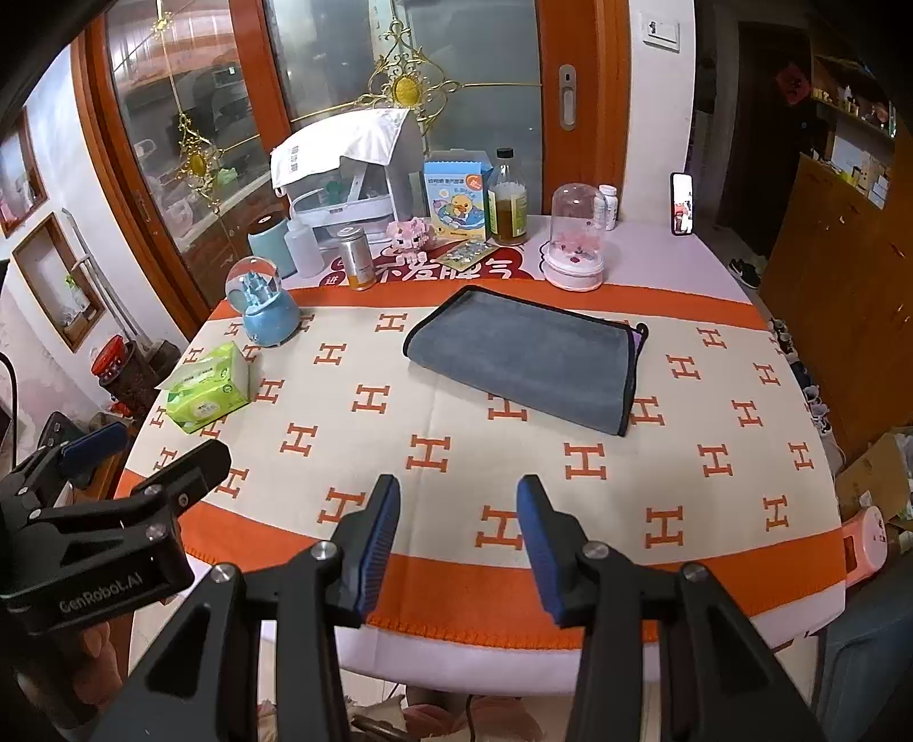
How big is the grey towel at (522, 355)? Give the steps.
Physical size: about 30.4 cm
Endpoints: (410, 330), (636, 382)
Size in pixels = sqrt((636 - 410)^2 + (382 - 330)^2) = 232 px
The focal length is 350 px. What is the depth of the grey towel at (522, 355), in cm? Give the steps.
Distance = focal length * physical size / size in pixels = 350 * 30.4 / 232 = 45.9 cm
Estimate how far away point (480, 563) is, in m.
0.308
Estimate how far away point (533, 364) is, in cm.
44.1
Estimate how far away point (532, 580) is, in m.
0.291
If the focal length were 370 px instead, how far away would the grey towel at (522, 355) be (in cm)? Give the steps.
Distance = focal length * physical size / size in pixels = 370 * 30.4 / 232 = 48.5 cm
